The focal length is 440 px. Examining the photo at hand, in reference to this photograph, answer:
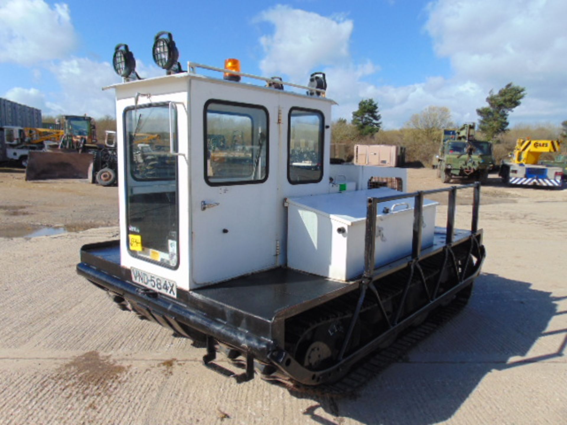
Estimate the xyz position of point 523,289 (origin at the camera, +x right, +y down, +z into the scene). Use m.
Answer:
(3.26, 1.04, 5.95)

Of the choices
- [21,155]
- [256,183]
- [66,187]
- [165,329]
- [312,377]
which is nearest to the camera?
[312,377]

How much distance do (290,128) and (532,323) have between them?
3526 mm

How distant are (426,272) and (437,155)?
77.1 ft

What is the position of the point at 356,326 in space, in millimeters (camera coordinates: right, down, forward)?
(606, 944, 3633)

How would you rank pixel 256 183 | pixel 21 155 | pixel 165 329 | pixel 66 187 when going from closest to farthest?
pixel 256 183
pixel 165 329
pixel 66 187
pixel 21 155

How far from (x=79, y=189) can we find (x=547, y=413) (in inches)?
641

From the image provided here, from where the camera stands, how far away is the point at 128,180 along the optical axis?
12.1ft

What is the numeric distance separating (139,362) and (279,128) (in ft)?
7.69

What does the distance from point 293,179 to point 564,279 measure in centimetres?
498

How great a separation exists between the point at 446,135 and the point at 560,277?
65.3 feet

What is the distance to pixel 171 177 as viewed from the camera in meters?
3.26

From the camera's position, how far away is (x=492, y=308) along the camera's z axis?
5.31 metres

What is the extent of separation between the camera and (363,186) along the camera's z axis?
478 centimetres

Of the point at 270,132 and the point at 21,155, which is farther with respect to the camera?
the point at 21,155

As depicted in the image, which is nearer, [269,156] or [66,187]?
[269,156]

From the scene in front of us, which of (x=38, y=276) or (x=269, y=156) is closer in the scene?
(x=269, y=156)

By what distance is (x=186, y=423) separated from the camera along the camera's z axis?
9.80 ft

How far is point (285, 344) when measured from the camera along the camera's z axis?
113 inches

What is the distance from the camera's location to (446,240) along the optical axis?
470 cm

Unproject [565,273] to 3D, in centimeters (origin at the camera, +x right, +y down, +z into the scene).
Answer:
(431, 93, 670)

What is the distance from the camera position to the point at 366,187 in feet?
15.9

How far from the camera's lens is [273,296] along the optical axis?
304cm
